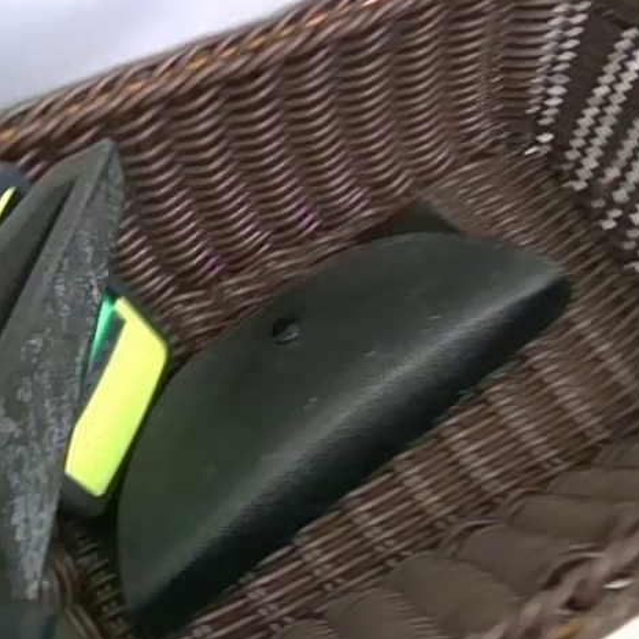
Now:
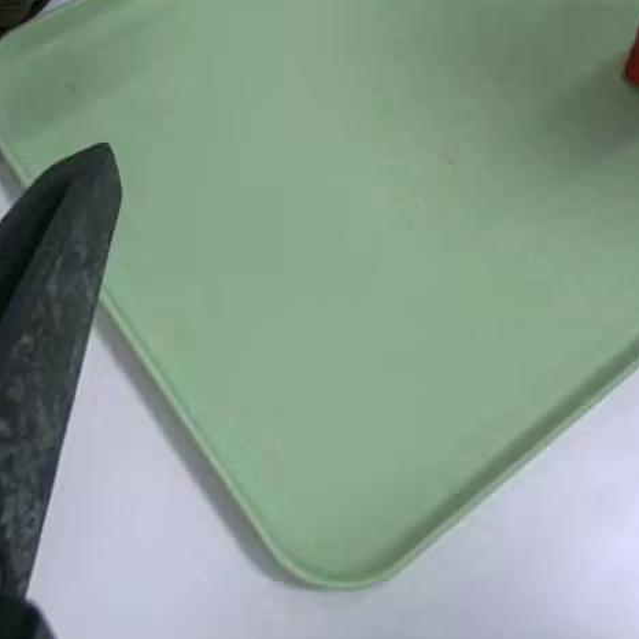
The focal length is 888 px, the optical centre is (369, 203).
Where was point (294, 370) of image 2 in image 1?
out of view
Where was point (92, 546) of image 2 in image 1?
out of view
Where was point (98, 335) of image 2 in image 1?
out of view
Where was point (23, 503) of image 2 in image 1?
on the gripper
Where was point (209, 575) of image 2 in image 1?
out of view
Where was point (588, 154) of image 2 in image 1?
out of view
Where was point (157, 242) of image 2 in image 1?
out of view
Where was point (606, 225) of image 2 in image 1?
out of view
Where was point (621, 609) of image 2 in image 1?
out of view
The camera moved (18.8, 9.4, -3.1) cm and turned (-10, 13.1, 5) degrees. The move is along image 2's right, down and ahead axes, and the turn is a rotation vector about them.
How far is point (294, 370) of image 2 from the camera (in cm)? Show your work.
Same point in image 1: out of view, so can't triangulate
Estimated depth: about 35.0 cm
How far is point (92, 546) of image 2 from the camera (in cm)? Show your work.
Same point in image 1: out of view, so can't triangulate
Estimated depth: about 31.6 cm
